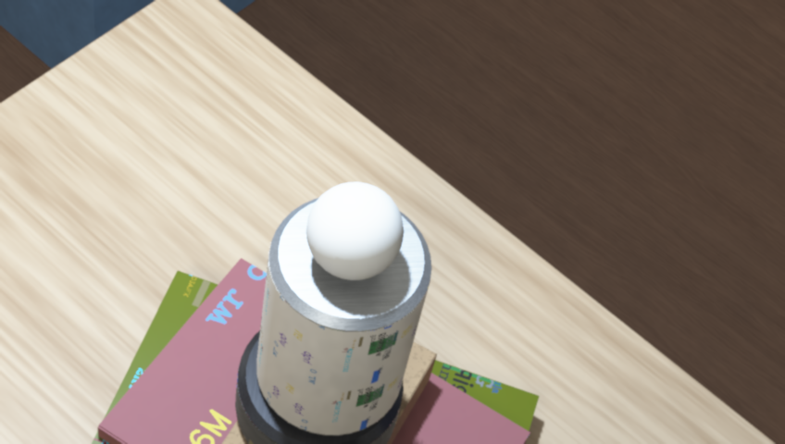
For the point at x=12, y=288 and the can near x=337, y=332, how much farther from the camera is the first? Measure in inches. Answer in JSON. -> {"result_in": 8.9}
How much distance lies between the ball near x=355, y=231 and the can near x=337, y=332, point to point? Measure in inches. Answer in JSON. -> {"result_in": 2.0}
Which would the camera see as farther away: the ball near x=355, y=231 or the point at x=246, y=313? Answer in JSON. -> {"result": "point at x=246, y=313"}
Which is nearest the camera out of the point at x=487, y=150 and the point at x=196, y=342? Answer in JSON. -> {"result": "point at x=196, y=342"}
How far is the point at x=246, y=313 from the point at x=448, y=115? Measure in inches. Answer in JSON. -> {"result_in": 54.7}
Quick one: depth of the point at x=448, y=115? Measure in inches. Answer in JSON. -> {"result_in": 87.7}
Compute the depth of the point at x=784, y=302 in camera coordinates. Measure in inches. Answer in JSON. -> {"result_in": 83.2}
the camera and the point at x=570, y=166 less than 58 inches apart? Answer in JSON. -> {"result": false}
